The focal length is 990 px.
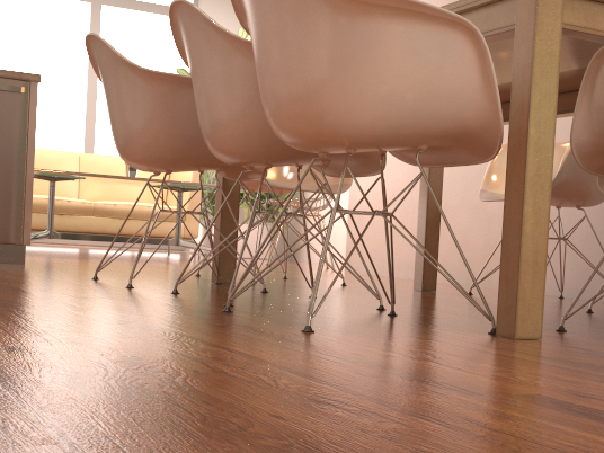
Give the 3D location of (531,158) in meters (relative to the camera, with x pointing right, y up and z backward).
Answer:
(0.51, 0.15, -2.19)

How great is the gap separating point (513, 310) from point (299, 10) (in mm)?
807

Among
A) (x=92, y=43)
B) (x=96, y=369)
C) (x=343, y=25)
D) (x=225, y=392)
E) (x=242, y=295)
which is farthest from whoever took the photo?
(x=92, y=43)

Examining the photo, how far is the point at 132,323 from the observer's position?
6.78ft

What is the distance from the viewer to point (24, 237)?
4.84 metres

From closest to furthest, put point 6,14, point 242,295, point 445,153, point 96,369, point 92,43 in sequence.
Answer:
point 96,369 → point 445,153 → point 242,295 → point 92,43 → point 6,14

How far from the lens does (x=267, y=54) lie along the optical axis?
2304 mm

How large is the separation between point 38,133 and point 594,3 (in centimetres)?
827

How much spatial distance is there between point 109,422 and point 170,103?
2.51 meters

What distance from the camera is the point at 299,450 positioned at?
90 cm

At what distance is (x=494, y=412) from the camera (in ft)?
3.80

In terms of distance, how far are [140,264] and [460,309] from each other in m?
3.03

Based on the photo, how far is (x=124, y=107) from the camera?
3.50 m

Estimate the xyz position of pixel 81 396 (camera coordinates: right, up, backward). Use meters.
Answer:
(-0.25, -0.19, -1.14)

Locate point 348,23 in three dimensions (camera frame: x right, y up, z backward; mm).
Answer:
(102, 432, -2143)

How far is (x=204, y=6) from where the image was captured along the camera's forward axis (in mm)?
10566

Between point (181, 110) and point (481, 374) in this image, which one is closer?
point (481, 374)

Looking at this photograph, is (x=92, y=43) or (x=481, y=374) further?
(x=92, y=43)

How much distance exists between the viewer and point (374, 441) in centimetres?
96

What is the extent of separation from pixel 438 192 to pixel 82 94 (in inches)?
251

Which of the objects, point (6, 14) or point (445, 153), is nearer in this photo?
point (445, 153)

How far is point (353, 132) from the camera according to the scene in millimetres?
2227

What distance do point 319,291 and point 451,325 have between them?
4.60 feet
